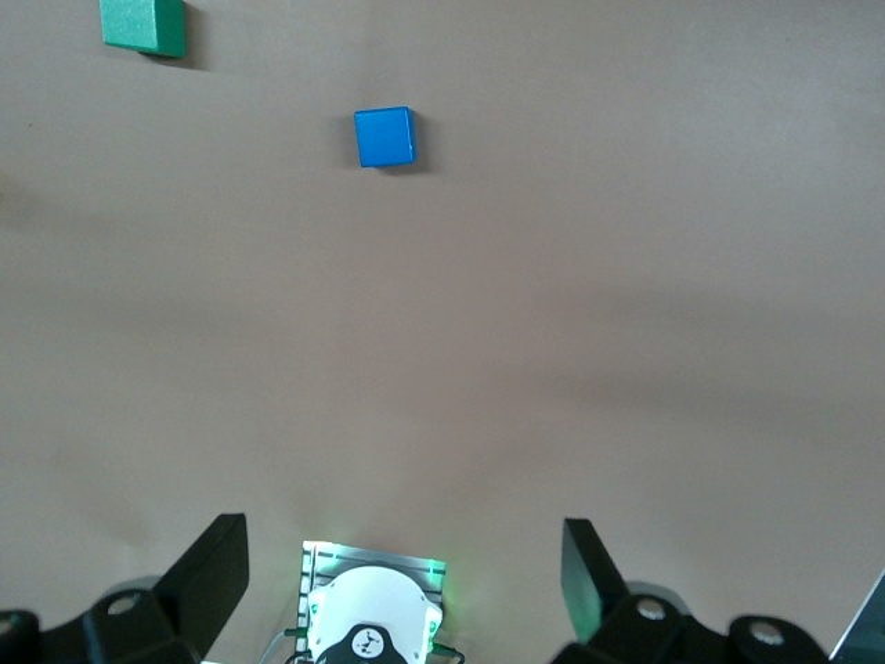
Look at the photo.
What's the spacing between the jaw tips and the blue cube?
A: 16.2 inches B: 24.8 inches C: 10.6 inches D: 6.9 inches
A
